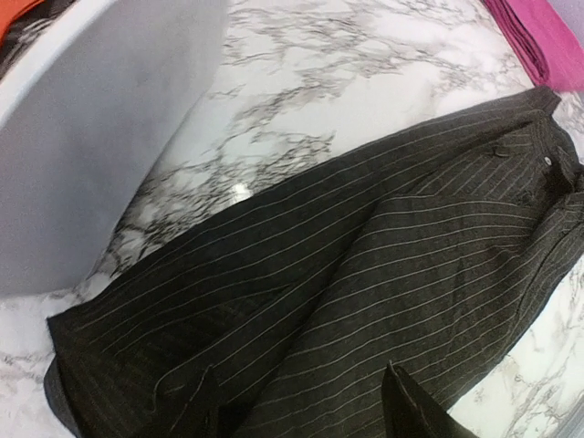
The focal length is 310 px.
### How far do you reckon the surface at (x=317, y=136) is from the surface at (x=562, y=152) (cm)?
36.4 cm.

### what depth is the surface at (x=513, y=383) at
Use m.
0.239 m.

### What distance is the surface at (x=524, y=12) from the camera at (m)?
0.344 m.

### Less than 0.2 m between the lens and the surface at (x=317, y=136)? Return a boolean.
False

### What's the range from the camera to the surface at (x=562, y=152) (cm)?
31.5 cm.

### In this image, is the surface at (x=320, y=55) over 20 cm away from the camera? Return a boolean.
True

